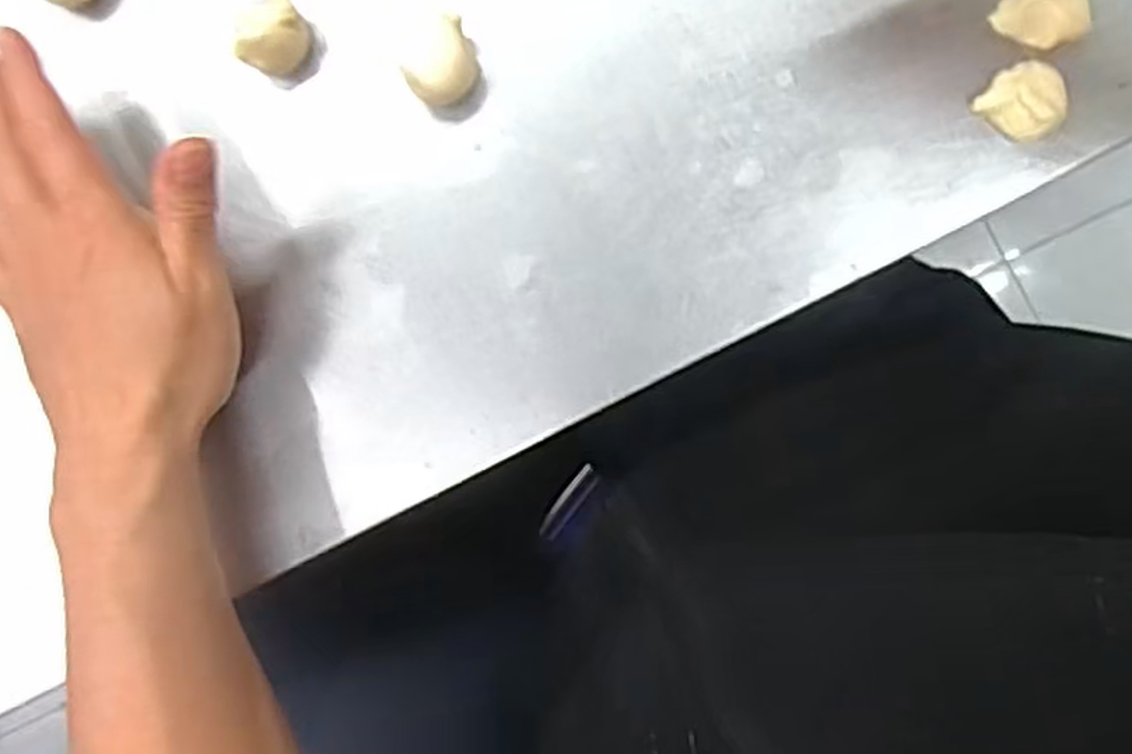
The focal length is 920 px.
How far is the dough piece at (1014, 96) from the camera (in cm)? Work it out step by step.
Edges: (1056, 68), (997, 133)
True size ≈ 3.3 cm
Apparent size = √((1056 − 997)² + (133 − 68)²) = 88 px
Depth = focal length × true size / apparent size = 920 × 3.3 / 88 = 34.5 cm
